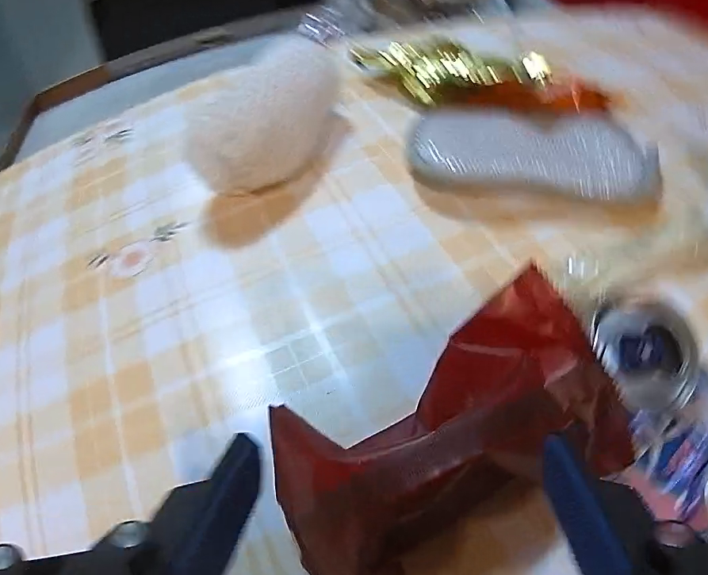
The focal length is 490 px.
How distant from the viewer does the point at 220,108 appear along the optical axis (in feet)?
0.859

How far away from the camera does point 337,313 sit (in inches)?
9.09

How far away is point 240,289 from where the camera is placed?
0.810 feet

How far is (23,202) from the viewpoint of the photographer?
1.090ft

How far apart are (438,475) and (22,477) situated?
0.654 ft

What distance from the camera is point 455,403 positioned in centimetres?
15.7

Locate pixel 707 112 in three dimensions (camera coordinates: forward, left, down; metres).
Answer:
(0.351, -0.329, -0.173)

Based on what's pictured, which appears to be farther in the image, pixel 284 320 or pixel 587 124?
pixel 587 124

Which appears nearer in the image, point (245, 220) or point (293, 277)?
point (293, 277)

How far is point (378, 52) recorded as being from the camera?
0.379 meters

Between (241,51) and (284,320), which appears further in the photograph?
(241,51)

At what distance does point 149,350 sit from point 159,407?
1.31 inches

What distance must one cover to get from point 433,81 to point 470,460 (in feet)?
0.957

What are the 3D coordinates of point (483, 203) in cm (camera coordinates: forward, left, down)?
(27.4, -7.4, -4.9)

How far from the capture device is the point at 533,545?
153mm

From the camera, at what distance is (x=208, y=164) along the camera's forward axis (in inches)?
10.67

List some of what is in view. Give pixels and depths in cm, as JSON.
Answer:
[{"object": "red wrapper", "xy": [443, 457], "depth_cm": 12.8}, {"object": "checked table", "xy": [7, 337], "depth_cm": 24.1}]

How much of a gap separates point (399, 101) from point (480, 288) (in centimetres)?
19.2
